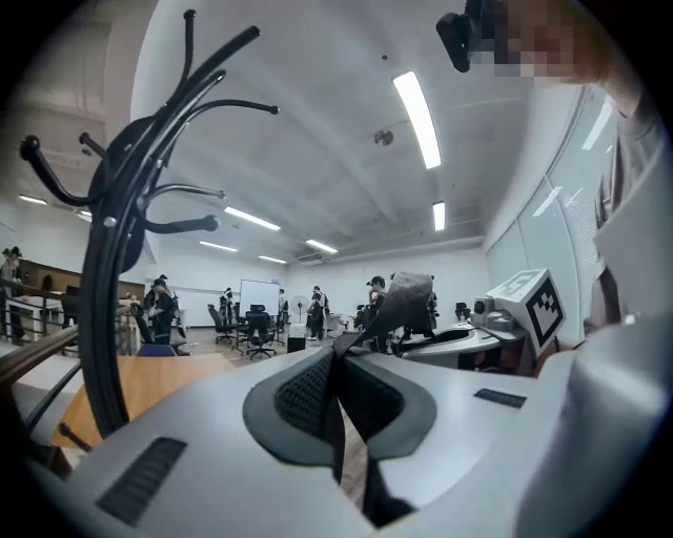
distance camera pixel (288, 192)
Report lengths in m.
3.13 m
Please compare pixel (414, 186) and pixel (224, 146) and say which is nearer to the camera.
pixel (224, 146)
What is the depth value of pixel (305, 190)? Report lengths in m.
3.13 m
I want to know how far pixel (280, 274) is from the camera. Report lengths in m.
5.77 m
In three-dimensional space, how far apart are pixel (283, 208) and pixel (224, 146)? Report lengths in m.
1.94 m
